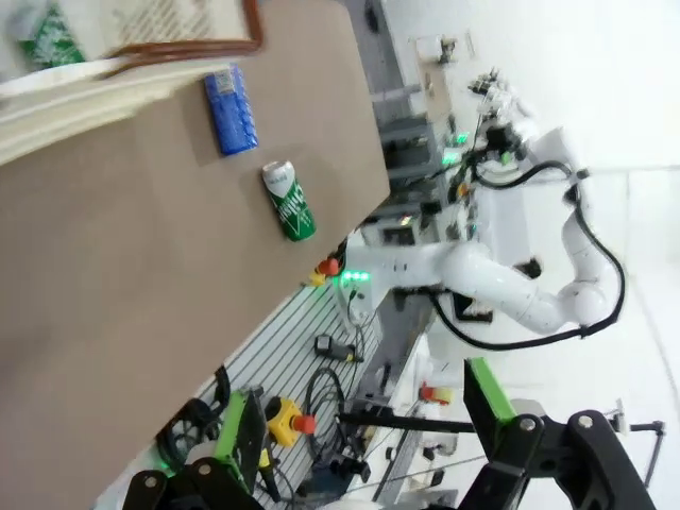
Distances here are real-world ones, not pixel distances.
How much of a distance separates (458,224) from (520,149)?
2.828 m

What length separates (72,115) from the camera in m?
0.219

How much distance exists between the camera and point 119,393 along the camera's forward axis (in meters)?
0.362

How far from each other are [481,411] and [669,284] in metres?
5.014

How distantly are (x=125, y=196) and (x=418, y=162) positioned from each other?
3.058 meters

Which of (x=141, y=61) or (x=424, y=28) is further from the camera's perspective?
(x=424, y=28)

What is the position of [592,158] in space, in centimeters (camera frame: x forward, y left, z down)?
(355.7, -273.9, -130.7)

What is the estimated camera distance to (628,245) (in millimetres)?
3825

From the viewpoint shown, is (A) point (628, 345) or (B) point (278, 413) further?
(A) point (628, 345)

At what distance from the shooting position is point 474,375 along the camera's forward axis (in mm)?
126

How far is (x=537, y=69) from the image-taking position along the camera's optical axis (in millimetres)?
3328

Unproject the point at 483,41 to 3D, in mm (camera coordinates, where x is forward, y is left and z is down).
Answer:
(3414, -1463, -2508)

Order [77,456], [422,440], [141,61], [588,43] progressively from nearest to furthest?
[141,61]
[77,456]
[422,440]
[588,43]

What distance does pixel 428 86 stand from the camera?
2.568 meters

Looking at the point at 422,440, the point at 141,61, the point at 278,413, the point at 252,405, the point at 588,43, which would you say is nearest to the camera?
the point at 252,405

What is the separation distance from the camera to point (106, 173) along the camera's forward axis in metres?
0.344

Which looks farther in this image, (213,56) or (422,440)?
(422,440)

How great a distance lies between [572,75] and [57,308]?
4475mm

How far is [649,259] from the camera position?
12.307 feet

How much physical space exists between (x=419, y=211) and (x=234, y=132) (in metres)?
3.340

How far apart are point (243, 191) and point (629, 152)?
446.1 centimetres

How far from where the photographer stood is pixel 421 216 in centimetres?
369.8

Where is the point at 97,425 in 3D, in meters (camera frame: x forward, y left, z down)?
(0.330, 0.270, 0.162)
